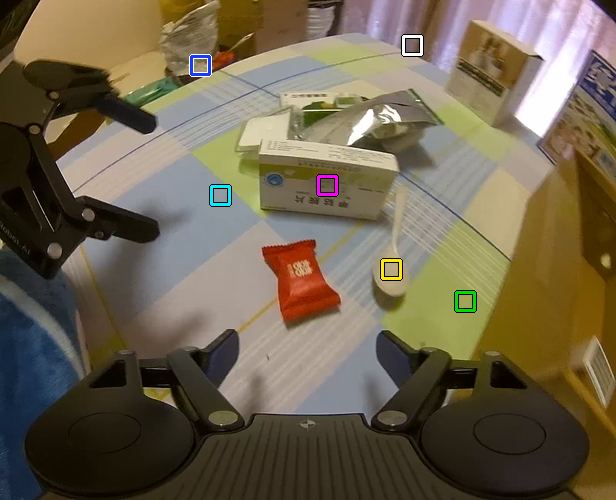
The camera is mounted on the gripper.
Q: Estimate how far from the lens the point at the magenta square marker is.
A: approximately 9.9 inches
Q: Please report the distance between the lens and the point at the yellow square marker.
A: approximately 9.9 inches
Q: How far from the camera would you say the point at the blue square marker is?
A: approximately 33.9 inches
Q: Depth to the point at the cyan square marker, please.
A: approximately 11.4 inches
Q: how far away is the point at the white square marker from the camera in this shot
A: approximately 43.1 inches
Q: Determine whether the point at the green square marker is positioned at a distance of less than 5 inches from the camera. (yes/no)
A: no
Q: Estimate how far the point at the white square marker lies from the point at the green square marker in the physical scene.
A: approximately 59.3 inches
